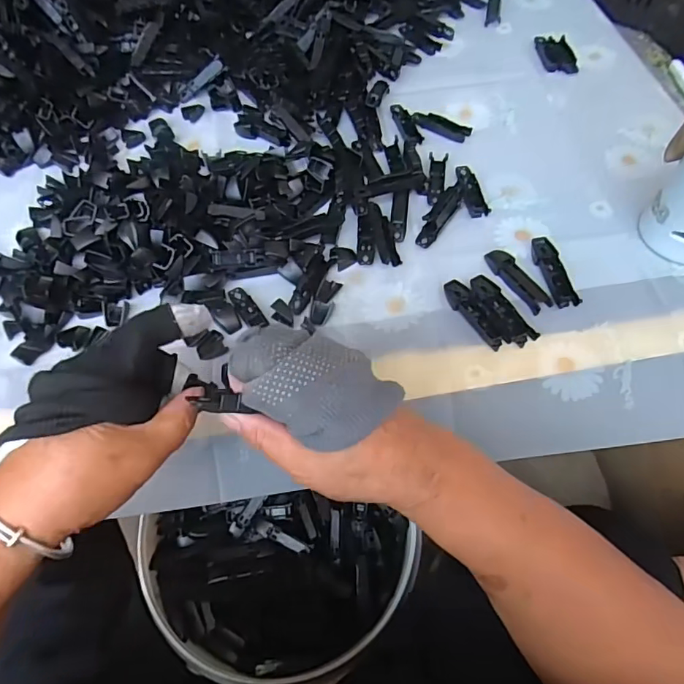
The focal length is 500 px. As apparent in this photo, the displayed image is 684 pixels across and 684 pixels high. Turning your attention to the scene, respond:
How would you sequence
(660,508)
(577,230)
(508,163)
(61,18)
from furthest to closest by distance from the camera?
(660,508) → (61,18) → (508,163) → (577,230)

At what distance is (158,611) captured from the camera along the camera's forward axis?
0.492 meters

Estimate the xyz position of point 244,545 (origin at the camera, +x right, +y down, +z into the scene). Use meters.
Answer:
(-0.101, 0.211, 0.523)

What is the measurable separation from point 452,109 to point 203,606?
0.567 m

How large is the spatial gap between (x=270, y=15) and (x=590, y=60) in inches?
14.47

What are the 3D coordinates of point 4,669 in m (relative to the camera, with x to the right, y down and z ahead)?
(-0.308, 0.298, 0.458)

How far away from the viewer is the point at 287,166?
466 millimetres

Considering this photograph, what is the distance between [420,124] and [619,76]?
0.240 metres

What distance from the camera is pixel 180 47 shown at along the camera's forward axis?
569 mm

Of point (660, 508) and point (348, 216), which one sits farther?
point (660, 508)

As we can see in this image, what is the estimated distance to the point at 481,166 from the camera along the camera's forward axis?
492 millimetres

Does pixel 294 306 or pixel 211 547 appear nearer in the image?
pixel 294 306

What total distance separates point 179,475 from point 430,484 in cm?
19.4

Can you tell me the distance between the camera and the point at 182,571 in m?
0.502

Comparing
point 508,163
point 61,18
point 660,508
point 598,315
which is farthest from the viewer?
point 660,508

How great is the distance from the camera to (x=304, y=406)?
9.58 inches

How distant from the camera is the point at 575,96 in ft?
1.768

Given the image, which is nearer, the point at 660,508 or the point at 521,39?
the point at 521,39

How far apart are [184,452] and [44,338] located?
158 millimetres

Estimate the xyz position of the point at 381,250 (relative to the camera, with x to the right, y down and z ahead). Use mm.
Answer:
(33, -78, 429)

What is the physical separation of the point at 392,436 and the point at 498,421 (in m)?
0.152

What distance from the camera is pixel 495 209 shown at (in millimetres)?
467

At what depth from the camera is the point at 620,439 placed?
1.234ft
